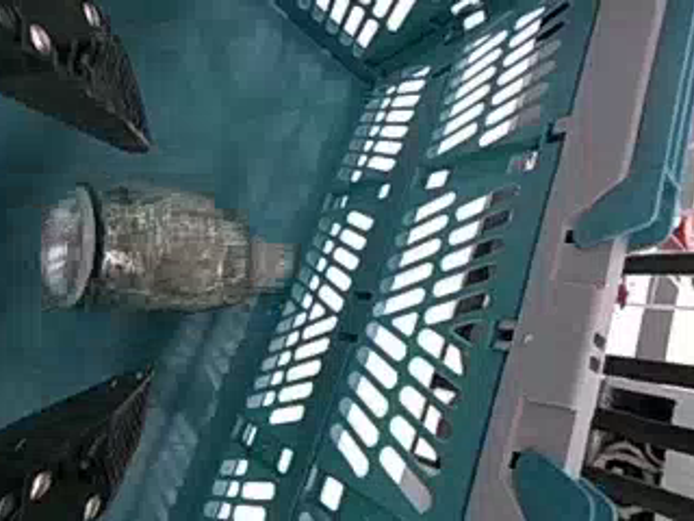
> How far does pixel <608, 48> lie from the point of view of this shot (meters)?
0.20
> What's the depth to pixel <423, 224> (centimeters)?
26
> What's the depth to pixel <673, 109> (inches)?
7
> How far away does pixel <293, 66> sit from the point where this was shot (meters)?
0.36
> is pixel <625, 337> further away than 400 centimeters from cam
no
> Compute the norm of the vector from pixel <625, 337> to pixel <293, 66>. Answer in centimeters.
244
